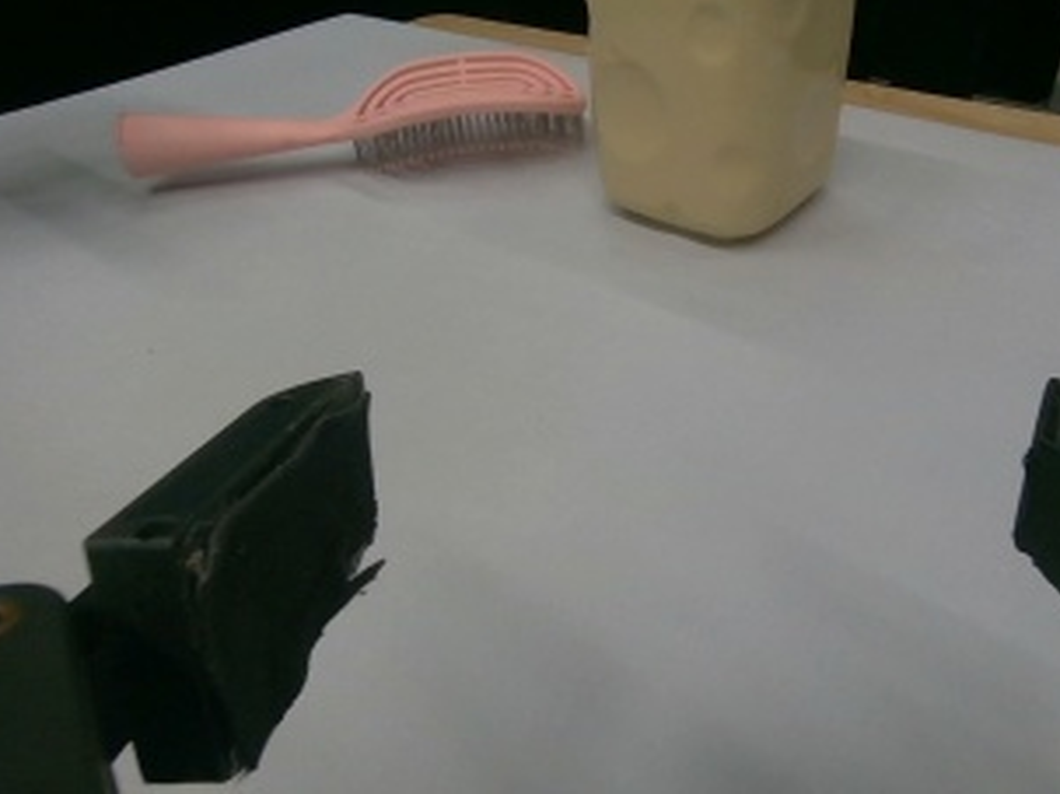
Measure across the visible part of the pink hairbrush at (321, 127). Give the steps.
Real size: about 21.5 cm
Opposite edges: (123, 157), (576, 90)
Apparent size = sqrt((576 - 123)^2 + (157 - 90)^2) = 458 px
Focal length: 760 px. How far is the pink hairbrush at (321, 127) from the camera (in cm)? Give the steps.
Depth = focal length * real size / apparent size = 760 * 21.5 / 458 = 35.7 cm
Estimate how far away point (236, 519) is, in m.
0.065
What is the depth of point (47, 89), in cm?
99.5
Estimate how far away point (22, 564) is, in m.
0.197
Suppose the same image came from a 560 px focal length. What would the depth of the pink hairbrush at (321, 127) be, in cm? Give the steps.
Depth = focal length * real size / apparent size = 560 * 21.5 / 458 = 26.3 cm
